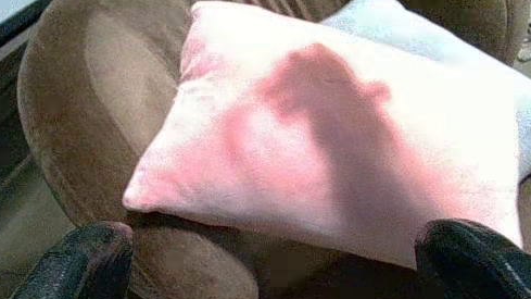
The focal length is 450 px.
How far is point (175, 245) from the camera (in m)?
0.459
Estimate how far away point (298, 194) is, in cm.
43.0
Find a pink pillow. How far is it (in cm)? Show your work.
Position in the image: (321, 146)
Endpoints: (172, 104), (517, 174)
Apparent span = √((517 - 172)² + (174 - 104)²) = 352 px
Actual span ≈ 36.4 cm
Distance from the camera = focal length · actual span / apparent span = 450 · 36.4 / 352 = 46.5 cm
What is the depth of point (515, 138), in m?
0.484
